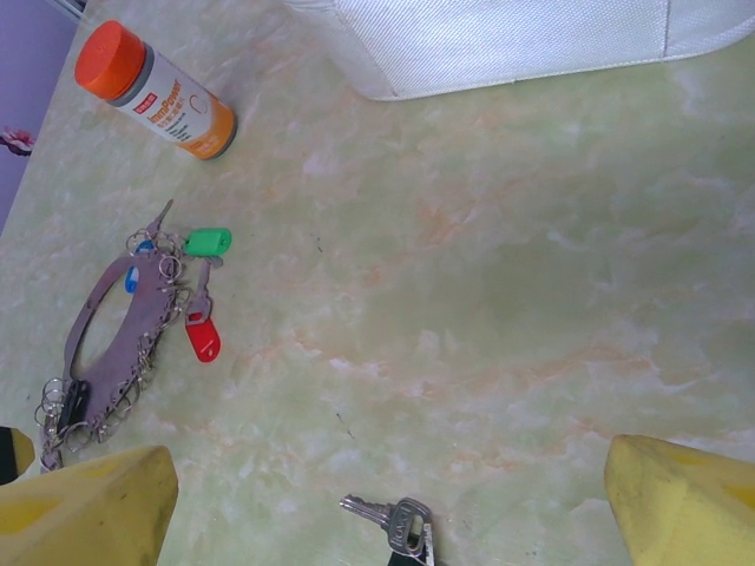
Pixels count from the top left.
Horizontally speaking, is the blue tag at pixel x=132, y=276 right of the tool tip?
nope
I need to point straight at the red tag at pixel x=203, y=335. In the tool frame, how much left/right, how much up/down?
left: 135 mm and down: 107 mm
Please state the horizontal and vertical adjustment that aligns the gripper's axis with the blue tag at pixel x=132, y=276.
left: 222 mm and down: 91 mm
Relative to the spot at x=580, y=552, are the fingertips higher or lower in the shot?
higher
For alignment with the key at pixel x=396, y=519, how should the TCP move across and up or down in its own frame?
right: 7 mm and down: 137 mm
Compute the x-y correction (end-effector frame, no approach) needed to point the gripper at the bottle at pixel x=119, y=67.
left: 178 mm and up: 76 mm
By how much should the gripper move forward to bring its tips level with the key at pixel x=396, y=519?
94 mm
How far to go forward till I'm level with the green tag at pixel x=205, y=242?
275 mm
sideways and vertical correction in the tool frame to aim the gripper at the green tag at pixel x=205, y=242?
left: 141 mm and down: 50 mm
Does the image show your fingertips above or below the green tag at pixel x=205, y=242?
below
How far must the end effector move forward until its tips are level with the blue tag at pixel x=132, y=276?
300 mm
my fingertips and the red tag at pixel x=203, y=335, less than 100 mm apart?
nope
